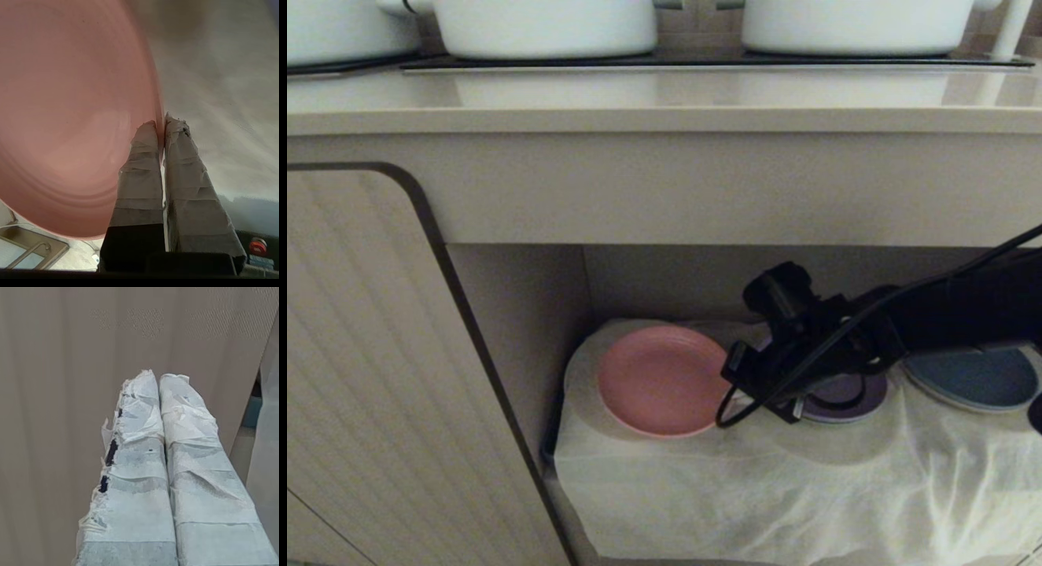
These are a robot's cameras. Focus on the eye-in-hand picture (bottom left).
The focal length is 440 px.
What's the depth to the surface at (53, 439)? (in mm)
About 439mm from the camera.
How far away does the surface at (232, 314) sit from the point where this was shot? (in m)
Somewhere near 0.333m.
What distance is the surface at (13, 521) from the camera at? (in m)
Estimated at 0.550m.
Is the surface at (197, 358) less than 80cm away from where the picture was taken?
yes
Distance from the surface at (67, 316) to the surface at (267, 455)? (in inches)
10.2in or so.
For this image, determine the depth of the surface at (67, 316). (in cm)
I'd say 33.8cm.
